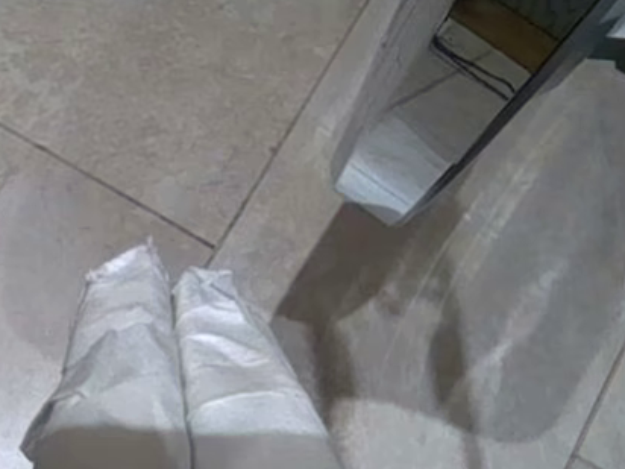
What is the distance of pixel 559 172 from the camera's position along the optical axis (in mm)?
939

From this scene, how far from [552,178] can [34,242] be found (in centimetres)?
45.4

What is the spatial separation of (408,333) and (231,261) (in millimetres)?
158

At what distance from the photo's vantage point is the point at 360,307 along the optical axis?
85.1 centimetres

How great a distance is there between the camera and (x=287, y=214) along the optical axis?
863 mm

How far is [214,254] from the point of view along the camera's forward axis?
2.758 ft

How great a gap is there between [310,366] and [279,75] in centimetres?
26.3

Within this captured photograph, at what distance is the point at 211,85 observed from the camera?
0.888 meters

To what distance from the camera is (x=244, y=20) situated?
918mm

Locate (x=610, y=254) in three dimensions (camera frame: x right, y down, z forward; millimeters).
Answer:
(244, 20, 924)

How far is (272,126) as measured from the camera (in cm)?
88.8

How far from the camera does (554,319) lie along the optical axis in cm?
89.0

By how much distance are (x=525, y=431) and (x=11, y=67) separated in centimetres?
53.1

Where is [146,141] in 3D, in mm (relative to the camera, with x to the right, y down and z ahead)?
(-146, -80, 856)

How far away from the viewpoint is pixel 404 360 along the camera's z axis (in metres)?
0.843

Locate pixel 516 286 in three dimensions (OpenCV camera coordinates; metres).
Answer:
(0.164, 0.046, 0.892)
